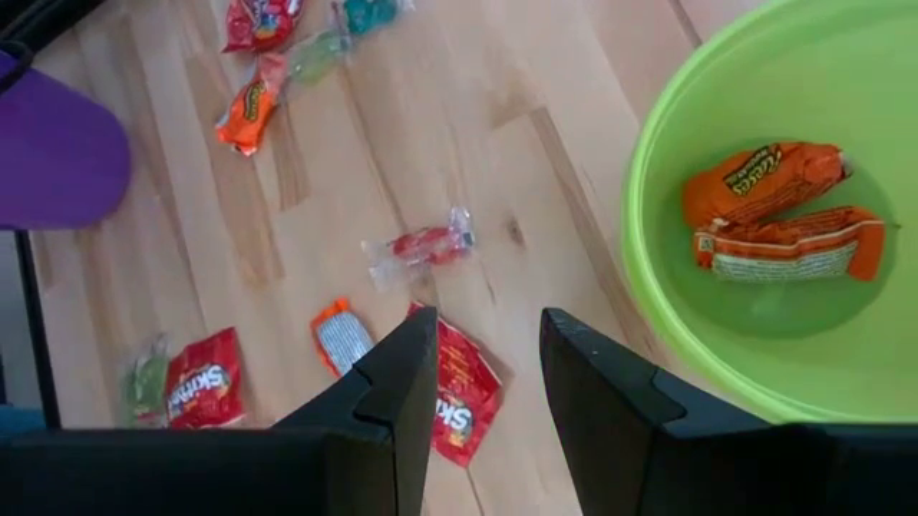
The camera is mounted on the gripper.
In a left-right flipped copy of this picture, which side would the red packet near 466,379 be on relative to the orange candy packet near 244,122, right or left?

left

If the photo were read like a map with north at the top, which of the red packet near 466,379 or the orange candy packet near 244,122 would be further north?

the orange candy packet

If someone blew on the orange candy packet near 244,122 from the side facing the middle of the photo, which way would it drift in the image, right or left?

left

